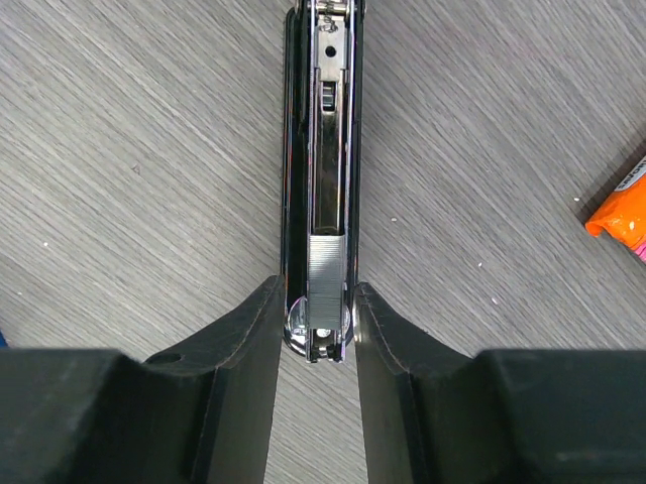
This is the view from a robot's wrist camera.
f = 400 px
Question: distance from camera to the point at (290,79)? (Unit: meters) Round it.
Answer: 0.15 meters

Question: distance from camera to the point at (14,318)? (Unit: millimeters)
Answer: 174 millimeters

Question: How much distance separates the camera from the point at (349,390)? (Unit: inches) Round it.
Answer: 8 inches

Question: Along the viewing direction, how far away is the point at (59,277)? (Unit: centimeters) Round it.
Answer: 17 centimeters

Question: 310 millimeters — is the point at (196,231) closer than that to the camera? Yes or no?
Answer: yes

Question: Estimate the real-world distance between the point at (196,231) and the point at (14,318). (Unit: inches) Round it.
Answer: 4 inches

